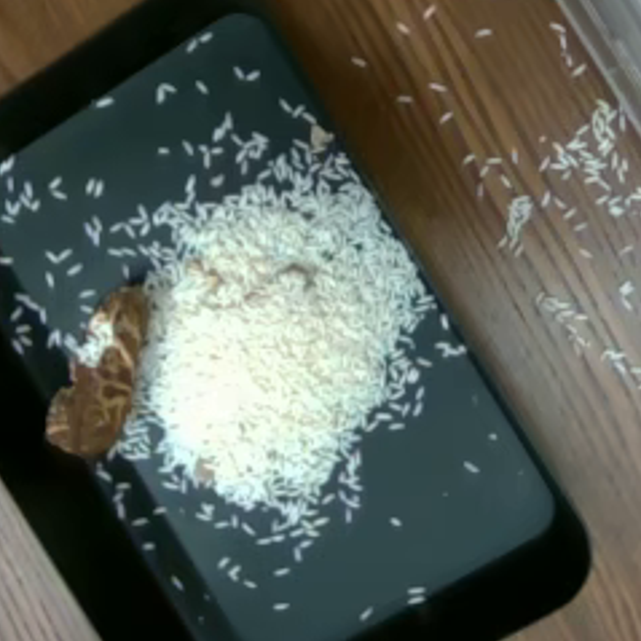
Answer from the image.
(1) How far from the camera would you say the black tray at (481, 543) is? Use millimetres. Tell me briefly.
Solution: Around 360 mm.
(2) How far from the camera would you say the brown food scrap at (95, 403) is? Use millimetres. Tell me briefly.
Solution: Around 348 mm.
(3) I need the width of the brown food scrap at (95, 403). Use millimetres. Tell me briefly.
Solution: It's about 26 mm across.
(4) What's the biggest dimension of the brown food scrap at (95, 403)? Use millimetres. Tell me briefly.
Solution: Best guess, 70 mm.
